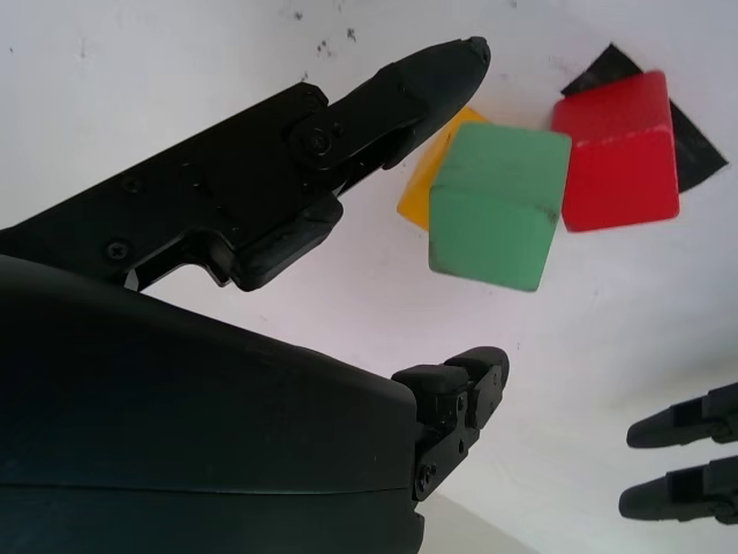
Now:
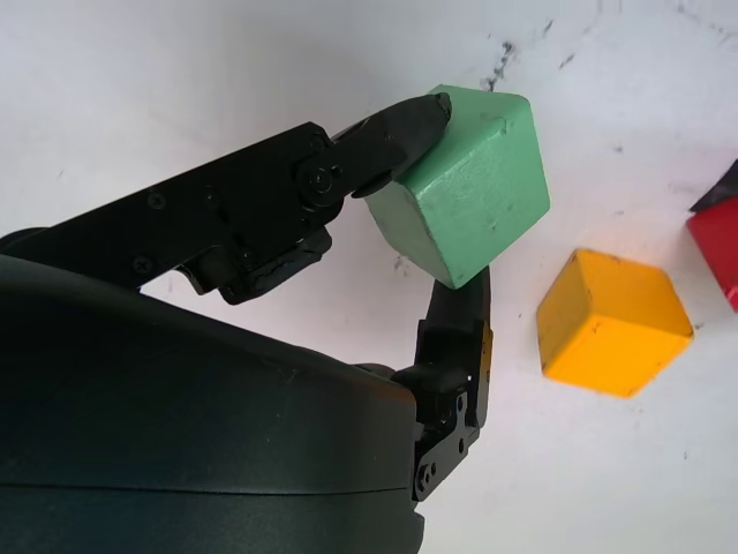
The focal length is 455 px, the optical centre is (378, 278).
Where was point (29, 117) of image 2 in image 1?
out of view
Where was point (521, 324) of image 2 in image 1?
[406, 176]
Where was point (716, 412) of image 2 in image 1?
[550, 309]
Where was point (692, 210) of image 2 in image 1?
[563, 93]
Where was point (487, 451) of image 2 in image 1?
[361, 305]
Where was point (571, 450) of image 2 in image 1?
[431, 321]
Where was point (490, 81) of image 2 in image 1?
out of view
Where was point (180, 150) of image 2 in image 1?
out of view
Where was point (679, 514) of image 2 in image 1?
[506, 401]
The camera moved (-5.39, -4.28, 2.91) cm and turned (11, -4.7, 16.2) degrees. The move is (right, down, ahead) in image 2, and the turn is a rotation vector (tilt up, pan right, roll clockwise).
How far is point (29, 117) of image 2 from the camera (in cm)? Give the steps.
In image 1: out of view, so can't triangulate
Estimated depth ~ 23.6 cm
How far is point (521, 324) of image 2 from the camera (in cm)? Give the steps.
In image 1: (406, 176)
Lens distortion: small
With the camera's turn undone = (406, 176) rotated by (-11, 4.7, -16.2) degrees = (425, 255)
Parallax in x = 425 - 521 = -96 px
Pixels from centre = 425 - 378 = 47 px
Depth = (focal length * move right - pixels from centre * move ahead) / parallax = (455 * (-5.39) - 47 * 2.91) / (-96) = (-2452.45 - 136.77) / (-96) = -2589.22 / (-96) = 27.0 cm
